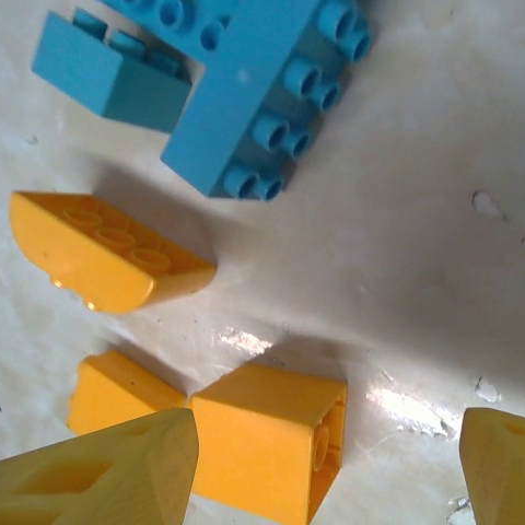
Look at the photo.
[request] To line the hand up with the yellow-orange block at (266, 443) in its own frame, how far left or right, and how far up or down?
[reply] Left by 1.7 centimetres and down by 2.3 centimetres
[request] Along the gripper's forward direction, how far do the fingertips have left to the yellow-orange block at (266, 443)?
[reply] 1.7 centimetres
